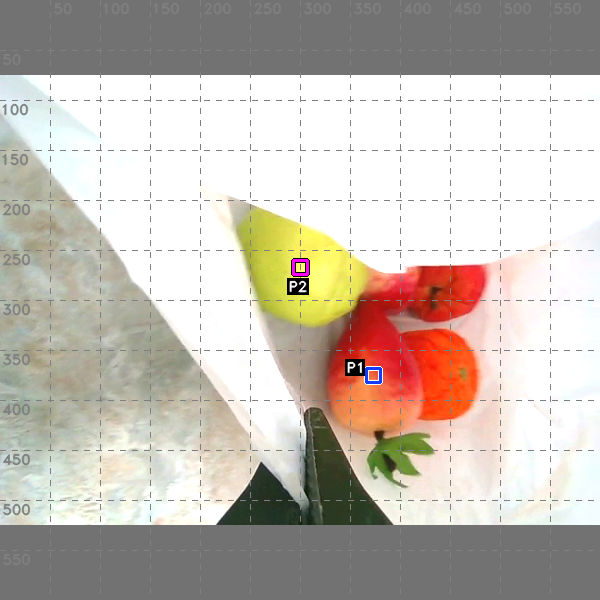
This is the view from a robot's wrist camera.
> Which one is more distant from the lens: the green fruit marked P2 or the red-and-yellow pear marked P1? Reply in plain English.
The red-and-yellow pear lies farther out.
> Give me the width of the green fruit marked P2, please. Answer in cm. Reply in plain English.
Just about 5.7 centimetres.
